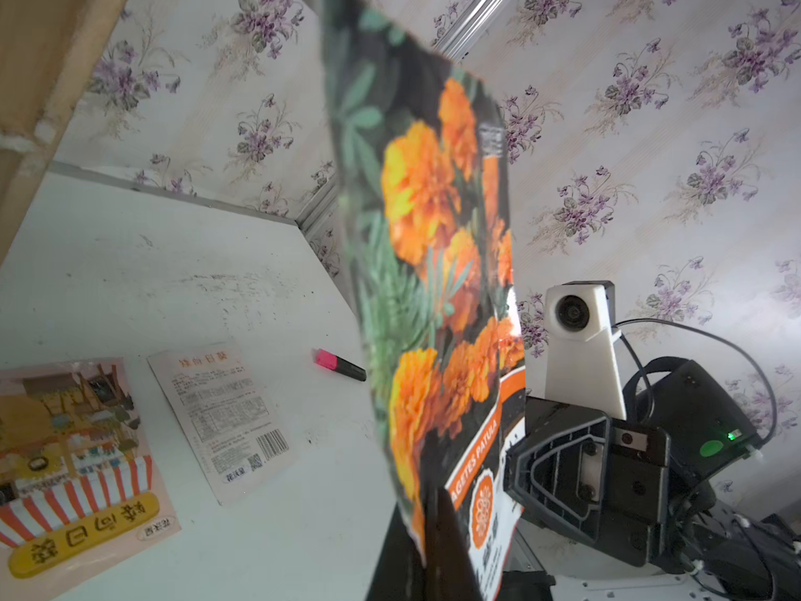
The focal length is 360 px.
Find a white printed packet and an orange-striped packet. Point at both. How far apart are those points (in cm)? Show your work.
White printed packet: pixel (226, 419), depth ~ 41.2 cm
Orange-striped packet: pixel (57, 457), depth ~ 28.7 cm
Gap across the image ~ 6.6 cm
Depth gap = 41.2 - 28.7 = 12.5 cm
Total distance = sqrt(gap across the image**2 + depth gap**2) = sqrt(6.6**2 + 12.5**2) = 14.1 cm
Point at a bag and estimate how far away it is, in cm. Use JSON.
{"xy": [434, 238], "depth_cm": 7.9}
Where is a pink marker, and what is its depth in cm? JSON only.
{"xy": [339, 363], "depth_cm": 61.2}
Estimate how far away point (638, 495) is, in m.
0.193
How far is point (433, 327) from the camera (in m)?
0.084
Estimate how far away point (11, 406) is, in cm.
28.5
